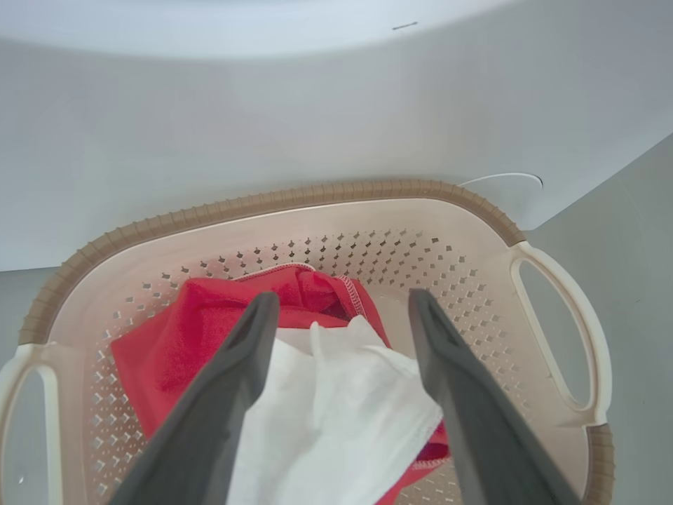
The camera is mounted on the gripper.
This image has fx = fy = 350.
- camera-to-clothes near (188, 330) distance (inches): 8.0
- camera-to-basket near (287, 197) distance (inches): 8.5
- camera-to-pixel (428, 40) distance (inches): 5.3
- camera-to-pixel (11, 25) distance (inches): 4.3
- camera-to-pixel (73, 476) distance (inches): 6.6
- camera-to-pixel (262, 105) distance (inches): 6.1
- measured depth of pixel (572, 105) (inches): 7.1
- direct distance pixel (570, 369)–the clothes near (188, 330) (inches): 13.0
